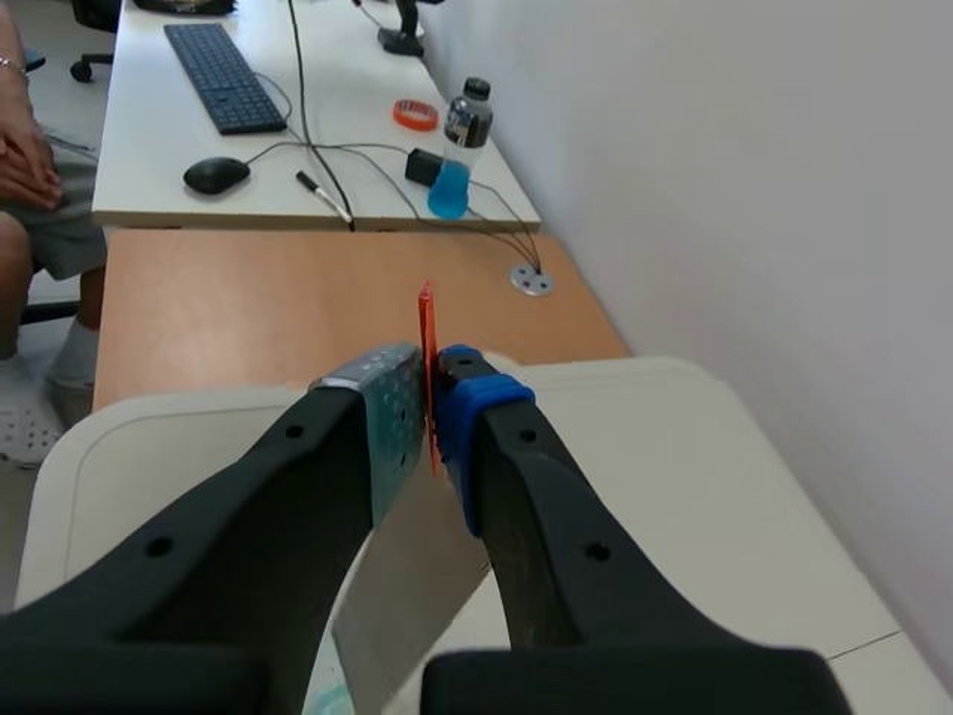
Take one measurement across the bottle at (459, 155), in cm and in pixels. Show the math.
True size ≈ 22.6 cm
Opposite edges: (444, 218), (479, 79)
Apparent size = √((479 - 444)² + (218 - 79)²) = 143 px
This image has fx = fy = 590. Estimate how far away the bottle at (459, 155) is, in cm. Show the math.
Depth = focal length · true size / apparent size = 590 · 22.6 / 143 = 93.2 cm
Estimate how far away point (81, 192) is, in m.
1.048
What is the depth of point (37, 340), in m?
1.360
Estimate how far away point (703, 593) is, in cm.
40.2
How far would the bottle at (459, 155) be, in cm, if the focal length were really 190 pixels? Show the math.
Depth = focal length · true size / apparent size = 190 · 22.6 / 143 = 30.0 cm
